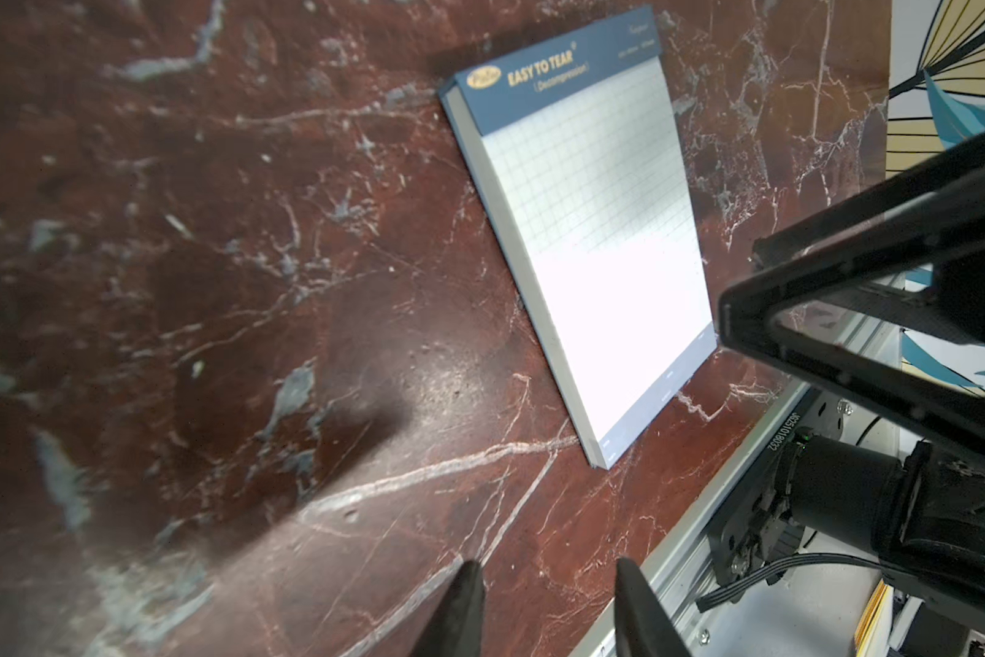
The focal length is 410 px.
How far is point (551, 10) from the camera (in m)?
0.145
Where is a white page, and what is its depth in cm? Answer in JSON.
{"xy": [586, 161], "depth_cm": 14.7}
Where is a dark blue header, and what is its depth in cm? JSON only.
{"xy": [508, 87], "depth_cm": 12.2}
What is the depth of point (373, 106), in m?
0.114
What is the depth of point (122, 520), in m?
0.094
